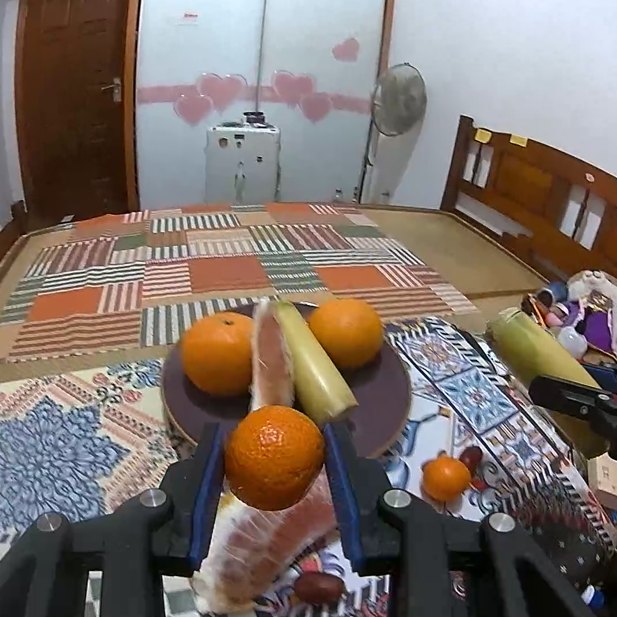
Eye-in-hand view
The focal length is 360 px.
**Question:** Estimate the width of the small orange near (274, 452): is it below 5.6 centimeters?
(A) Yes
(B) No
**Answer:** A

**Question:** Would the patterned cloth near (111, 281) need to be nudged right or left to be horizontally centred in the image?
(A) left
(B) right
**Answer:** B

**Question:** Please state how far the dark purple plate near (380, 384) has to travel left/right, up/down and forward/back, in directions relative to the camera, to get to the patterned cloth near (111, 281).
(A) left 47.6 centimeters / up 17.8 centimeters / forward 48.8 centimeters
(B) right 47.6 centimeters / down 17.8 centimeters / forward 48.8 centimeters
(C) left 47.6 centimeters / down 17.8 centimeters / forward 48.8 centimeters
(D) right 47.6 centimeters / up 17.8 centimeters / forward 48.8 centimeters
**Answer:** A

**Question:** Tell me whether the patterned cloth near (111, 281) has to head closer to the camera or farther from the camera to reach the small orange near (274, 452).
(A) farther
(B) closer
**Answer:** B

**Question:** From the camera's view, does the dark purple plate near (380, 384) sit to the right or to the left of the small orange near (274, 452)?
(A) left
(B) right
**Answer:** B

**Question:** Please state whether the small orange near (274, 452) is down or up from the patterned cloth near (111, 281) in the image frame.
(A) up
(B) down
**Answer:** B

